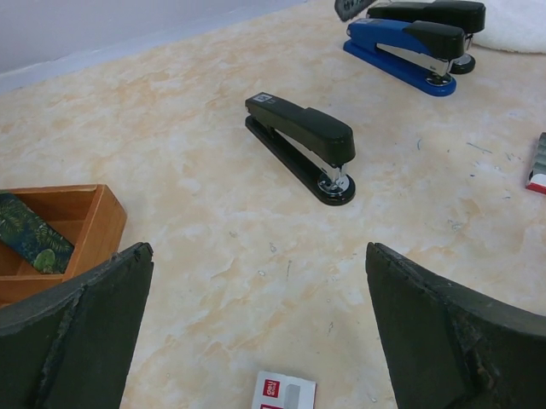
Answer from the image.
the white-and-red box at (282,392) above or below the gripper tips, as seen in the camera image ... below
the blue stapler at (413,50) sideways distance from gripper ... right: 17 centimetres
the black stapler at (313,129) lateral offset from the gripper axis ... right: 5 centimetres
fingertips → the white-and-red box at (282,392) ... 13 centimetres
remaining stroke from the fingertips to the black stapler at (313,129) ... 16 centimetres
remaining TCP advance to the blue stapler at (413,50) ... 31 centimetres
